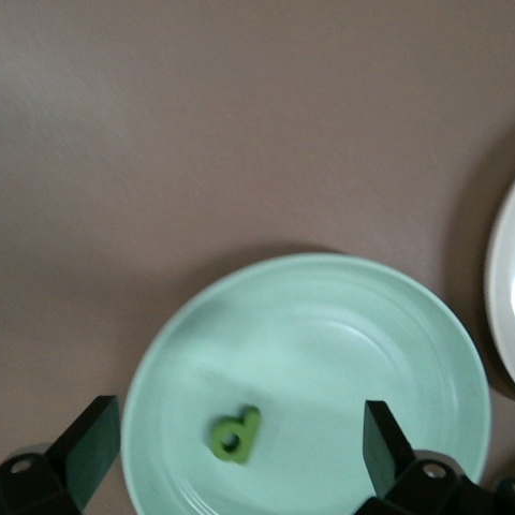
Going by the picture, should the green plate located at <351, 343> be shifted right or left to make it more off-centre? Right
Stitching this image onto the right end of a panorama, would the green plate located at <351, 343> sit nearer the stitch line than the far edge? No
